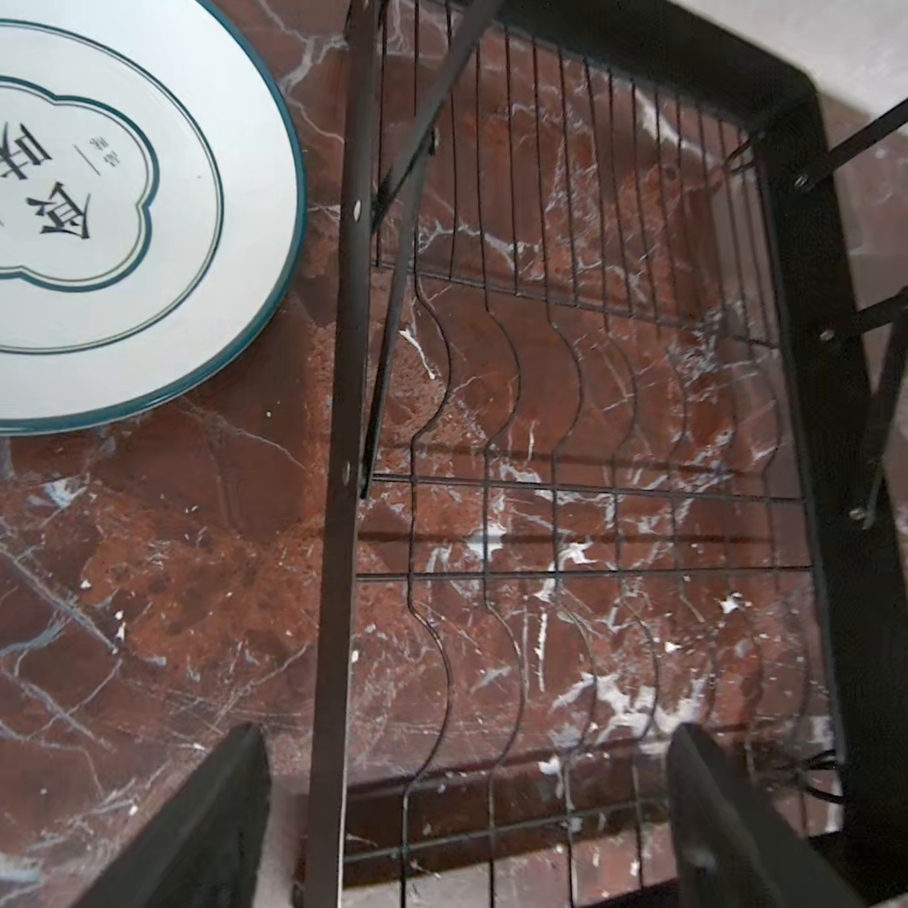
Query: Distance and direction, both horizontal and vertical, from the gripper's aim to the white emblem plate seen at (x=18, y=161)? A rough figure will do.
Result: 18 cm left and 7 cm up.
Query: What forward advance puts the fingertips level with the white emblem plate seen at (x=18, y=161)? A rough figure will do.
Result: 19 cm.
